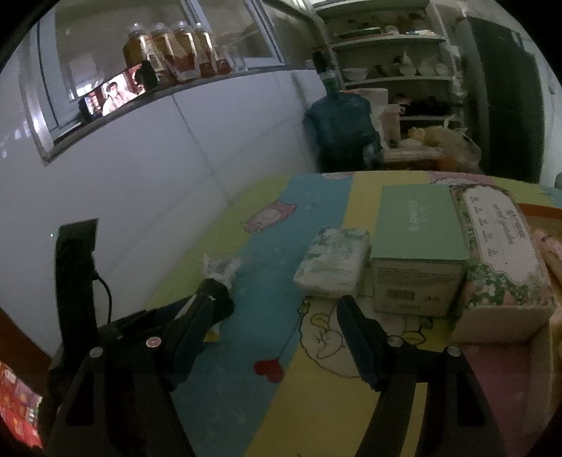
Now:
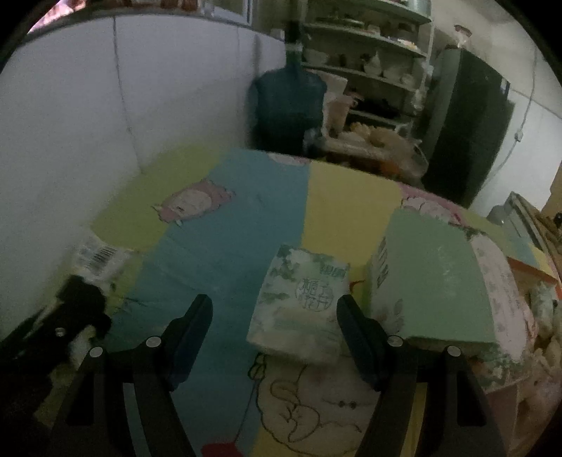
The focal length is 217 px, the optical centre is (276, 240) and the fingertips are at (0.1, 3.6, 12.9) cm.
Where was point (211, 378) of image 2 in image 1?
[270, 314]
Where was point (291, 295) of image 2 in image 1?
[323, 253]
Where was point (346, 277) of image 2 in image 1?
[364, 239]
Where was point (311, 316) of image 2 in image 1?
[335, 263]
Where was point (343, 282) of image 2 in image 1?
[361, 242]
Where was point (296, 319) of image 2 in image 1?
[325, 265]
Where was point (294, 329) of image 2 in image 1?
[323, 271]
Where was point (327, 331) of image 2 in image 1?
[345, 270]
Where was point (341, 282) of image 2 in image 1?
[359, 242]
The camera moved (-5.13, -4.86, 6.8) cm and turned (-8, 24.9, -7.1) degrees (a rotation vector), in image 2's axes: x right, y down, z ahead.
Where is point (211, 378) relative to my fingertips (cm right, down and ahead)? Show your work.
Same point in image 1: (270, 314)
Lens distortion: too large to triangulate
Estimated depth ≈ 10.9 cm
Right of the camera ≈ -4.0 cm
Down from the camera ≈ 8.5 cm
Offset = (right, down, depth) - fingertips = (-4.0, 8.5, 10.9) - (0.1, 3.6, 12.9) = (-4.1, 4.9, -2.0) cm
Would closing now pinch that exact spot? no
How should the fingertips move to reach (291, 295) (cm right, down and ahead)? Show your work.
Same point in image 1: (323, 253)
Lens distortion: small
Without the rotation = (323, 253) rotated by (8, -24.9, 7.1) degrees = (227, 222)
Shift in y = 222 - 295 = -73 px
Pixels from centre = 222 - 240 = -18 px
Depth = (focal length × move down - pixels from centre × move ahead) / shift = (217 × (-4.86) - (-18) × 6.8) / (-73) = (-1054.62 - (-122.4)) / (-73) = -932.22 / (-73) = 12.8 cm
Right of the camera = (x - centre x) × depth / focal length = (291 - 276) × 12.8 / 217 = 0.9 cm
Down from the camera = (y - centre y) × depth / focal length = (295 - 240) × 12.8 / 217 = 3.2 cm
Offset = (right, down, depth) - fingertips = (0.9, 3.2, 12.8) - (0.1, 3.6, 12.9) = (0.8, -0.4, -0.1) cm
Would closing now pinch that exact spot? yes
